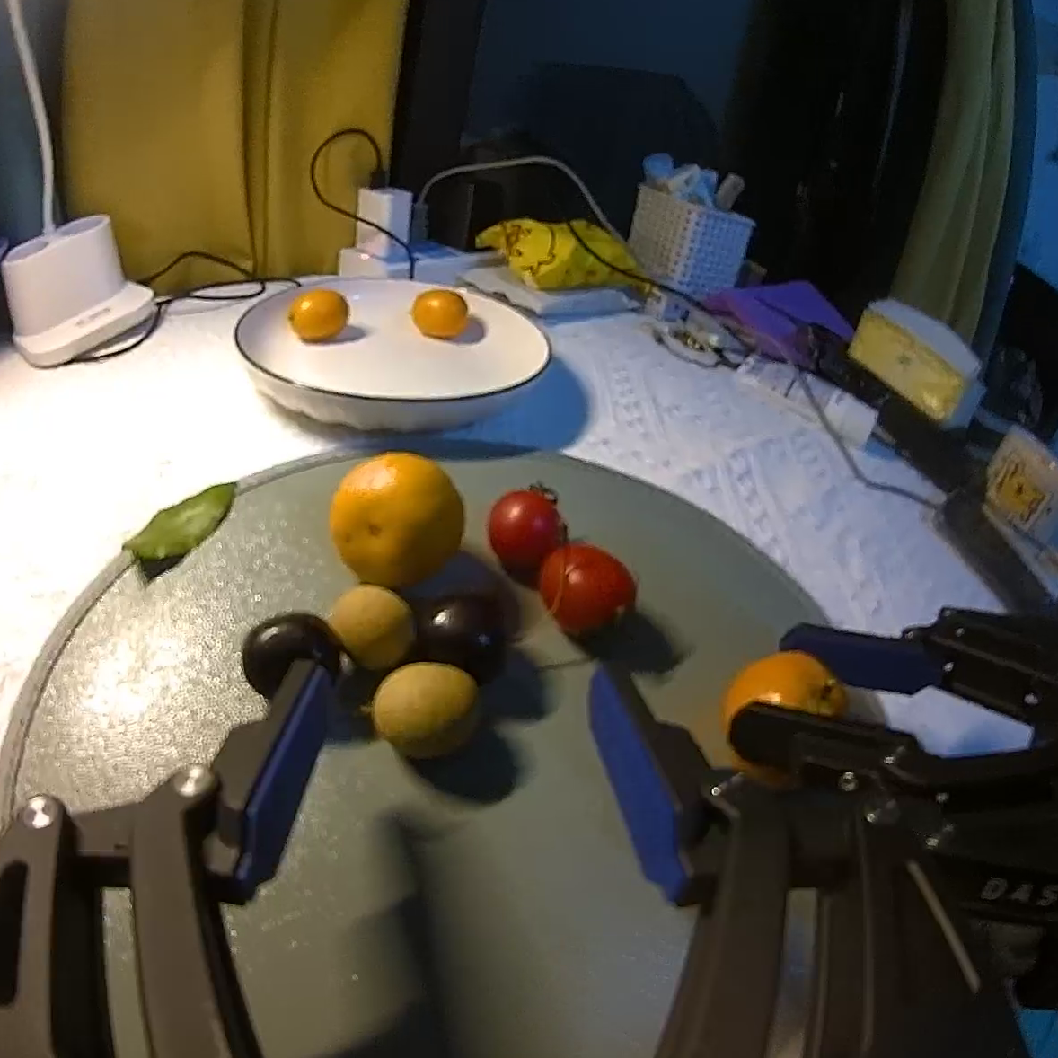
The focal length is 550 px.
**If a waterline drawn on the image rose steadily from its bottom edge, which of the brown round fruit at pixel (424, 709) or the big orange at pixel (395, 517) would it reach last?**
the big orange

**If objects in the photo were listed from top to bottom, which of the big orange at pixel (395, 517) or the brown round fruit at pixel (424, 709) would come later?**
the brown round fruit

